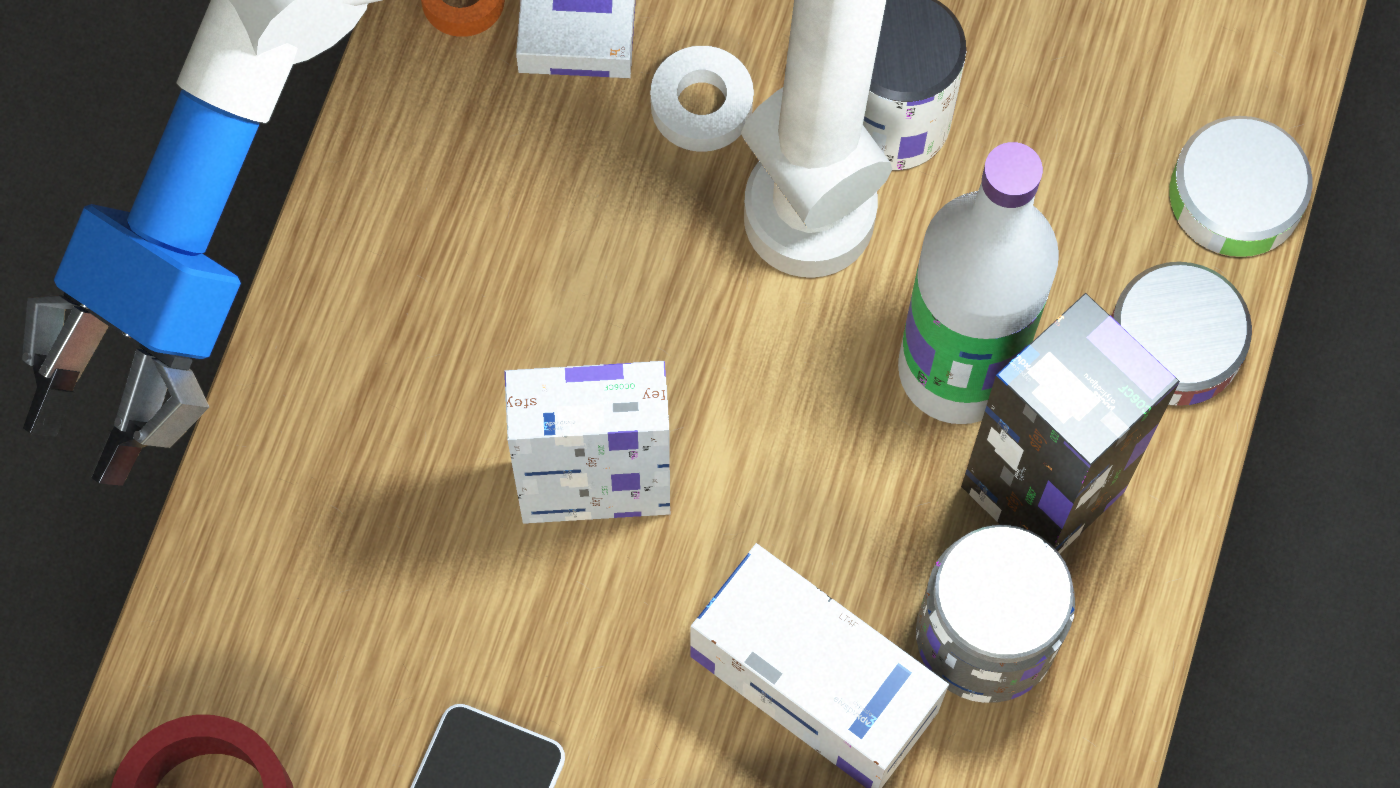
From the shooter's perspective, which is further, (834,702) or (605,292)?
(605,292)

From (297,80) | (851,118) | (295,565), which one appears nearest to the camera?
(851,118)

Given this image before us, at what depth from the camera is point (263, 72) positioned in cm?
136.3

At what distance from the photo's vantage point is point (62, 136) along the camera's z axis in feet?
8.343

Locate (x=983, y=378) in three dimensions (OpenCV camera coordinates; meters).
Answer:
(0.167, -0.009, 1.649)

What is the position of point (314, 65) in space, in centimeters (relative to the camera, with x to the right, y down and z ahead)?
(-35.3, -30.1, 256.8)

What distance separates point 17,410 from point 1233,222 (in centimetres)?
118.1

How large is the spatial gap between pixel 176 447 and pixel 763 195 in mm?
880

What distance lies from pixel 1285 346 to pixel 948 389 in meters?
0.891

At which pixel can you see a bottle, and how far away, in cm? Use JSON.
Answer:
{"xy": [978, 289], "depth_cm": 153.8}

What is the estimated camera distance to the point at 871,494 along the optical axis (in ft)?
5.616

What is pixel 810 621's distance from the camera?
1.609m

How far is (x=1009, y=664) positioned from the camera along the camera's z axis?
158.9 centimetres

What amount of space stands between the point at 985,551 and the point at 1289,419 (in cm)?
93.9

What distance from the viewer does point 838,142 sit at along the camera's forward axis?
1.611 metres

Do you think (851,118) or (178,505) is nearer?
(851,118)

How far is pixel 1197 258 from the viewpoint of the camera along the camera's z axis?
69.48 inches

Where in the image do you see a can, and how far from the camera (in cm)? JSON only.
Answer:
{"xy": [914, 80], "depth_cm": 168.3}

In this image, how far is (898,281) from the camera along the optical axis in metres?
1.758
